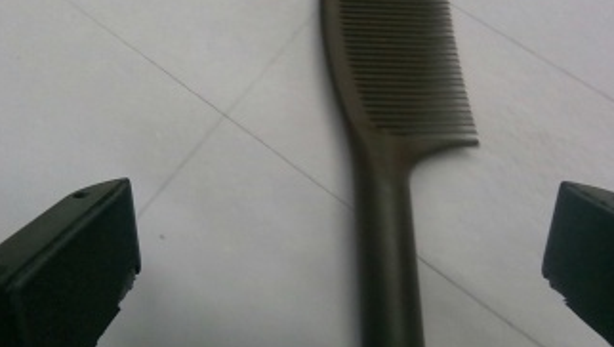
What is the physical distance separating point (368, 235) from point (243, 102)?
68 mm

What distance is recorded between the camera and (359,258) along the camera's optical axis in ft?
0.462

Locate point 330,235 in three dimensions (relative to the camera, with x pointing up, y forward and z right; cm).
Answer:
(-2.2, 14.4, 0.8)

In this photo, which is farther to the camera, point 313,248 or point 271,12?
point 271,12

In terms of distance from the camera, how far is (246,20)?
16.7cm

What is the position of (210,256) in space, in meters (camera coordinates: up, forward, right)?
(-0.029, 0.142, -0.033)

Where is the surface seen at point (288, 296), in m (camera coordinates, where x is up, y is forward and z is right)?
(-0.041, 0.139, -0.006)

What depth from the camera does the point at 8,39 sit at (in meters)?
0.164

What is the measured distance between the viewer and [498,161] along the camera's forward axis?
0.497ft

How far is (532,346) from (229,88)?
0.138 meters

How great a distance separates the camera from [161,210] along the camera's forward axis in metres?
0.147

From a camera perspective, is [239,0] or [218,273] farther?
[239,0]

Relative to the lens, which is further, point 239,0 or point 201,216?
point 239,0

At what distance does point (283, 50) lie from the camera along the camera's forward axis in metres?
0.163

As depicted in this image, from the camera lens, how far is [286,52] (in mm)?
163

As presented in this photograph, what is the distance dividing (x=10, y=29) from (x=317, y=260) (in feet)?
0.506

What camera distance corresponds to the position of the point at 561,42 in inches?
6.45

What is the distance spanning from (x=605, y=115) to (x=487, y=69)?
1.82 inches

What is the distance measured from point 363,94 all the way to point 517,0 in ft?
0.255

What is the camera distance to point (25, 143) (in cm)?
15.3

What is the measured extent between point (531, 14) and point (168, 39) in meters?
0.146
